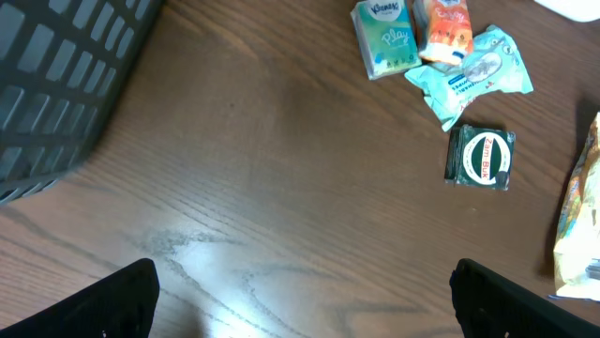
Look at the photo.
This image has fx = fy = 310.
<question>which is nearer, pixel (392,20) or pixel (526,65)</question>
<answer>pixel (392,20)</answer>
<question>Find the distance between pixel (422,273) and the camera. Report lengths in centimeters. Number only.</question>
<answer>34.3</answer>
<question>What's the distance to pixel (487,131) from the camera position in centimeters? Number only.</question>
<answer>32.2</answer>
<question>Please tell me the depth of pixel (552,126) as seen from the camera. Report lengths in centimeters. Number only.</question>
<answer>35.7</answer>
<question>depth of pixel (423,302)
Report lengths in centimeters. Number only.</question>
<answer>34.5</answer>
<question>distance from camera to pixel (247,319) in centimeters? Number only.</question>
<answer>32.1</answer>
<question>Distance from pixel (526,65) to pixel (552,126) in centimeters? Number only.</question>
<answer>7.9</answer>
